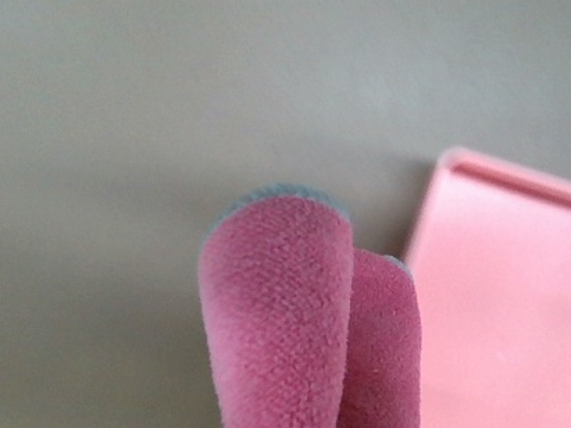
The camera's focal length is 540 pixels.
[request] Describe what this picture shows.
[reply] Two fuzzy pink gripper fingers with bluish-grey edges are held over a plain grey surface, beside a pink tray-like object on the right.
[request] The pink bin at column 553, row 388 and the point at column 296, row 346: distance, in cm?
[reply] 42.5 cm
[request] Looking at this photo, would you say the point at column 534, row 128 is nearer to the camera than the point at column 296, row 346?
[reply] no
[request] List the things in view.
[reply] two fuzzy pink gripper fingers, pink tray-like object, grey surface
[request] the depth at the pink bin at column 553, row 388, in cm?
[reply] 44.9 cm
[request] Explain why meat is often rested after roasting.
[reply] Resting lets the juices settle so that less runs out when the meat is cut.
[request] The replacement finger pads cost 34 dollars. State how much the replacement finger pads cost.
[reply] 34 dollars
